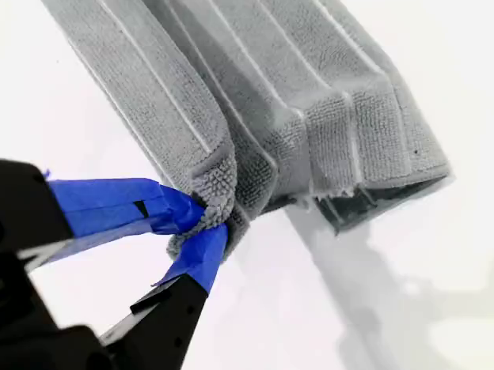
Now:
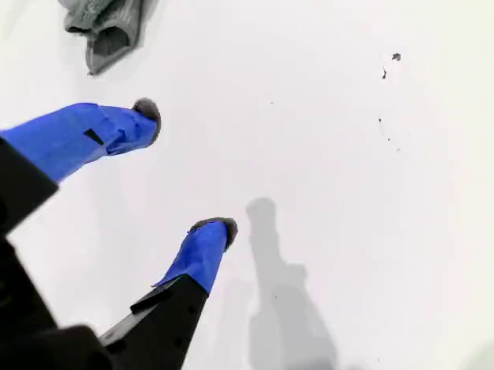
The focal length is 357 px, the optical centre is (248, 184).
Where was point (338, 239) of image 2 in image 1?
out of view
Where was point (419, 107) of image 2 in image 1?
out of view
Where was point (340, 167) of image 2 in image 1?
out of view
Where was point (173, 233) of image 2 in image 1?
[424, 294]
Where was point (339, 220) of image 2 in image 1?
out of view
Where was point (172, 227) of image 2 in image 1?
[420, 287]
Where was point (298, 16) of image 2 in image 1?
out of view
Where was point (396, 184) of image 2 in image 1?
out of view
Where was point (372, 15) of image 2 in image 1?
out of view
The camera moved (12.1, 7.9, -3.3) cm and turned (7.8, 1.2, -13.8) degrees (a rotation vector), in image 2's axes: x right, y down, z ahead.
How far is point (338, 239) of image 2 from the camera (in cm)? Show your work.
Match in image 1: out of view, so can't triangulate
Estimated depth ~ 15.5 cm
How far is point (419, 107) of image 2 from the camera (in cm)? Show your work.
Match in image 1: out of view, so can't triangulate
Estimated depth ~ 14.2 cm
